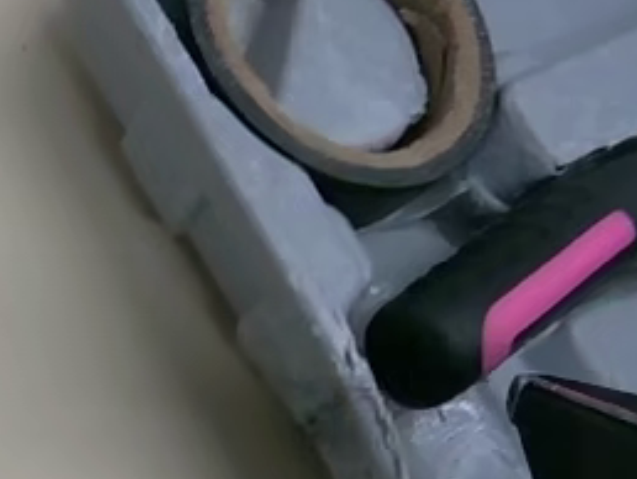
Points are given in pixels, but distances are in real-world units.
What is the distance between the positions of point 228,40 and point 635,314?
65 millimetres

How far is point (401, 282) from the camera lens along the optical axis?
0.12 meters

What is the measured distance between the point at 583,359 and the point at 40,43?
0.254 feet

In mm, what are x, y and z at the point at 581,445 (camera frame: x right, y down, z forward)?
(23, 18, 90)

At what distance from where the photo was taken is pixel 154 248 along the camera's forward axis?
4.47 inches

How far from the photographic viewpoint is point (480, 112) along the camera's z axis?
125 millimetres

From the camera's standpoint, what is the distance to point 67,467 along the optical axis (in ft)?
0.33

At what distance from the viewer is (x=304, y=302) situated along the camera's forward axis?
0.10 meters

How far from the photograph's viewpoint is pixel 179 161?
106mm

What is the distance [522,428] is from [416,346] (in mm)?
13

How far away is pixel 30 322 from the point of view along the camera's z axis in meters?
0.10

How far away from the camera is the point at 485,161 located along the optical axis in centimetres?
12.9

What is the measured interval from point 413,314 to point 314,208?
16 millimetres

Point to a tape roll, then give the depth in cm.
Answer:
[337,13], 11.9 cm

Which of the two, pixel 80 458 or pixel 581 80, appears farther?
pixel 581 80

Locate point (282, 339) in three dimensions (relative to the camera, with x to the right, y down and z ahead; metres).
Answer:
(-0.004, 0.011, 0.103)
